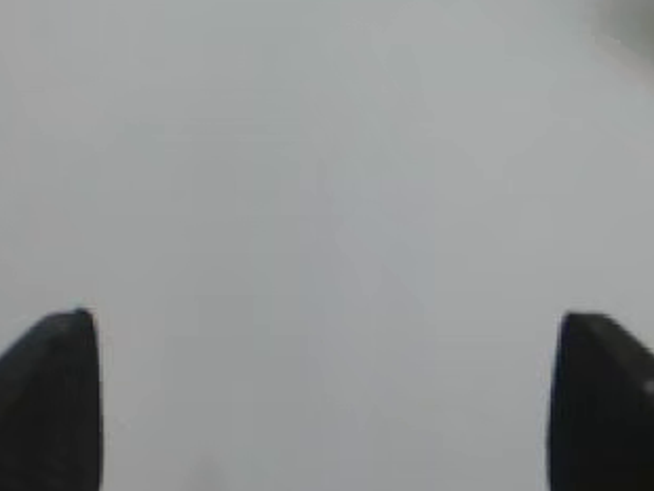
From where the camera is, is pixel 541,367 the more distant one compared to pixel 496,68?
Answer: nope
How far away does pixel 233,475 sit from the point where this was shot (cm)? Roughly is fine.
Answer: 36 centimeters
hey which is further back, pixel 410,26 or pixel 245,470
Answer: pixel 410,26
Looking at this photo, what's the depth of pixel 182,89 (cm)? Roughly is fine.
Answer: 47 centimeters
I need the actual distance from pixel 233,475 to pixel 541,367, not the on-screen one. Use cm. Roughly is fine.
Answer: 12 centimeters
